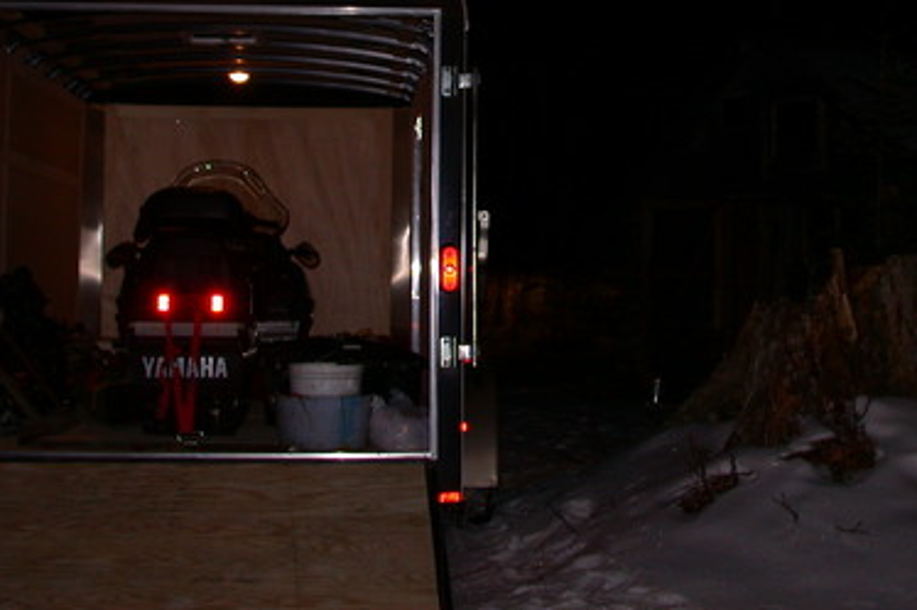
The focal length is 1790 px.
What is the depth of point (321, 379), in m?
8.570
